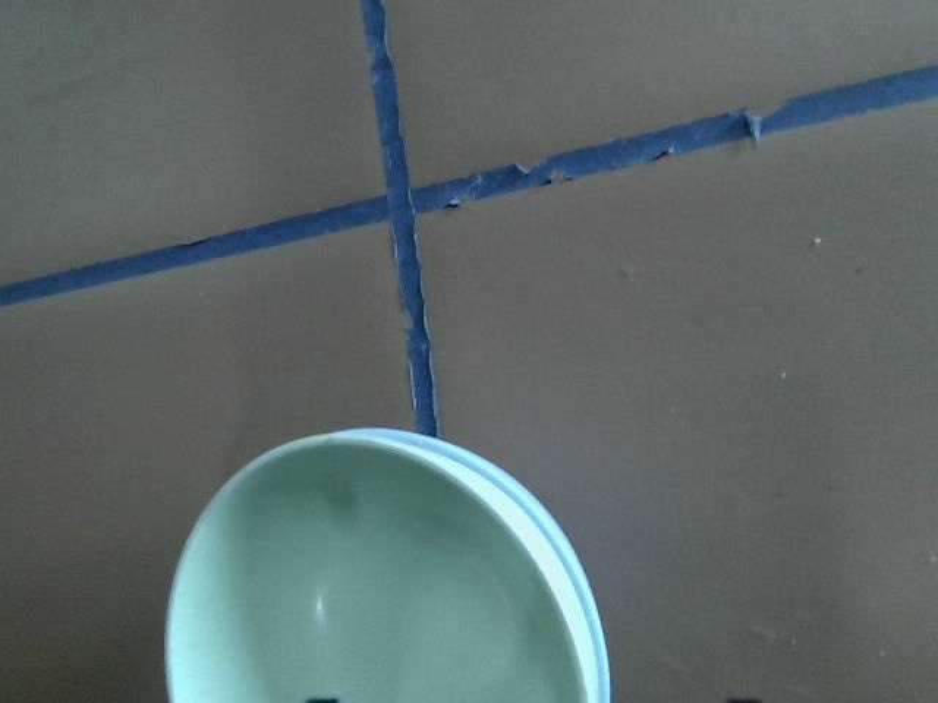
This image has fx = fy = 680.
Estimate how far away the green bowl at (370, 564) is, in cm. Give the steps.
True span ≈ 13.3 cm
Opposite edges: (179, 566), (578, 566)
Span in the image = 578 - 179 = 399 px
Depth = focal length · true span / span in the image = 680 · 13.3 / 399 = 22.7 cm
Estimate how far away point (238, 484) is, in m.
0.227
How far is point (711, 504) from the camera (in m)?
0.228
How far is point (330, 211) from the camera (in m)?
0.272
